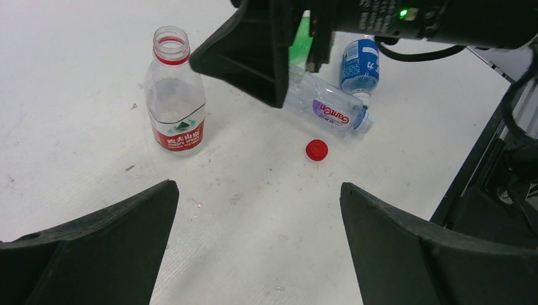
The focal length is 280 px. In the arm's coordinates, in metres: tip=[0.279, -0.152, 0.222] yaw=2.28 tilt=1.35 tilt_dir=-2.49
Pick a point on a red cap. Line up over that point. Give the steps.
Red cap: pixel (316, 147)
Where the gripper would land: (223, 244)
Offset right in the image ≈ 0.128 m
Offset up in the image ≈ 0.143 m
Image right, in the arm's axes = (cos(yaw), sin(yaw)) = (cos(2.28), sin(2.28)) = (-0.651, 0.759)
Image up, in the arm's axes = (-sin(yaw), cos(yaw)) = (-0.759, -0.651)
Move = offset right × image right + offset up × image up = 0.128 × (-0.651, 0.759) + 0.143 × (-0.759, -0.651) = (-0.192, 0.004) m
New position = tip + move = (0.279, -0.152) + (-0.192, 0.004) = (0.087, -0.148) m
Length of the move = √((-0.192)² + 0.004²) = 0.192 m
Lined up before moving (within 0.02 m)? 0.192 ≥ 0.02, so no
